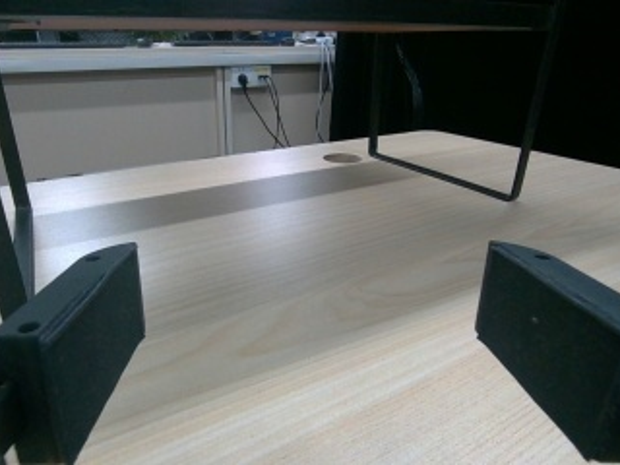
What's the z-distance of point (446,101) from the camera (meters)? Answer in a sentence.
The estimated depth of point (446,101) from the camera is 1.27 metres.

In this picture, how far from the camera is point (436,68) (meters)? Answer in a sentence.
As far as I can tell, point (436,68) is 1.28 metres from the camera.

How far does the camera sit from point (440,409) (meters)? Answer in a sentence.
Point (440,409) lies at roughly 0.19 metres from the camera.

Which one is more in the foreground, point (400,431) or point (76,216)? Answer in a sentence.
Between point (76,216) and point (400,431), the nearer to the camera turns out to be point (400,431).

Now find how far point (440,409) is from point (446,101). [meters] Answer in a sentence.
The direct distance between point (446,101) and point (440,409) works out to 1.23 metres.

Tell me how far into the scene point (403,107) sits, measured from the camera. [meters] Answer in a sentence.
The distance from the camera to point (403,107) is 1.39 metres.

